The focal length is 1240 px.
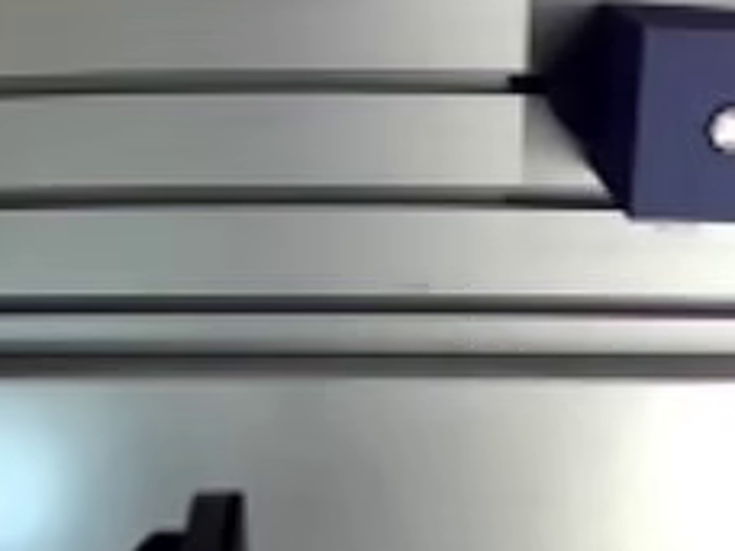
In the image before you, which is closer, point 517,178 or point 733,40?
point 733,40

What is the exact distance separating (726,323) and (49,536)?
333mm

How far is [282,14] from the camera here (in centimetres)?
49.9

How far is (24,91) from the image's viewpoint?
20.08 inches

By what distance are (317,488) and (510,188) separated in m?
0.16

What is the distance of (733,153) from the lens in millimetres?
453

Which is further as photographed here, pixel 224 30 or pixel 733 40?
pixel 224 30

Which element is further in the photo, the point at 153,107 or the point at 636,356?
the point at 636,356

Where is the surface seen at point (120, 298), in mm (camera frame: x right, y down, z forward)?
(-109, 9, 542)

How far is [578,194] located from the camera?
0.54 meters

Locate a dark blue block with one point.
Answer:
(710,107)

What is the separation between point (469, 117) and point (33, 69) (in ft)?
0.60

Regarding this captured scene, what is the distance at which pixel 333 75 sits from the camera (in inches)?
20.31

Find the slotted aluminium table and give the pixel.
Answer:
[259, 481]

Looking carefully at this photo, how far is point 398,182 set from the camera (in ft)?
1.73

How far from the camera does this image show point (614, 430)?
557 millimetres

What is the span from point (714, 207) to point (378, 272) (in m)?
0.15

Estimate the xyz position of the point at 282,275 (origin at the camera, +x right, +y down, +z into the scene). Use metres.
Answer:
(-0.037, 0.000, 0.539)

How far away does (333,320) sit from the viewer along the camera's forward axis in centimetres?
54.9
